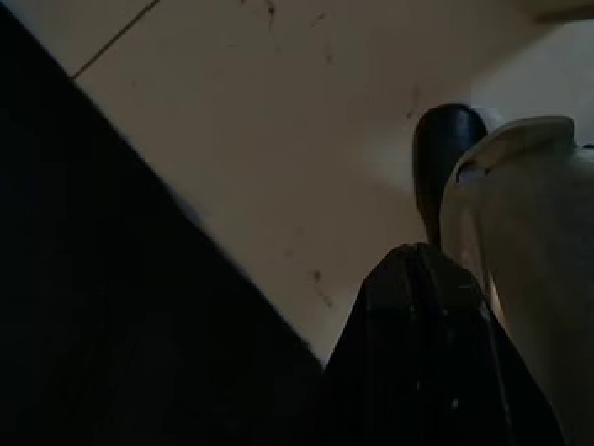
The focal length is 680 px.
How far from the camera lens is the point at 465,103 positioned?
1.919ft

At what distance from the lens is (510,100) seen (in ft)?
1.896

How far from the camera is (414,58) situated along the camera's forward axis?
0.581 metres

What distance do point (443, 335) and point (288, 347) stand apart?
0.555 meters

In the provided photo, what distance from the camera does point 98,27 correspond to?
23.39 inches

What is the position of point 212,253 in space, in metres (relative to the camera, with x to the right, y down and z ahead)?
(-0.074, 0.027, 0.615)

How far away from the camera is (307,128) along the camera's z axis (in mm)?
605

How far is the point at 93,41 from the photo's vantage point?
23.45 inches

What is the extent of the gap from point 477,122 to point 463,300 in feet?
1.708

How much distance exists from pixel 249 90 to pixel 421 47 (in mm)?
157

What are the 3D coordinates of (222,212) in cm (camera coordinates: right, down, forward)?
(-6.5, -1.0, 61.4)

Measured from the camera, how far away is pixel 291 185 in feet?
2.011

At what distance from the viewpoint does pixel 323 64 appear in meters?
0.593

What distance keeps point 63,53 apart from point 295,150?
0.218 m

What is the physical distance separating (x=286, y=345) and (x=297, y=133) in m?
0.194

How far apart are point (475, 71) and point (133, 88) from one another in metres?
0.302

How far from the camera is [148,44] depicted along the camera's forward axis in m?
0.598

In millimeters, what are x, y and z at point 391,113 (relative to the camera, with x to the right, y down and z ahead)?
(85, -98, 595)
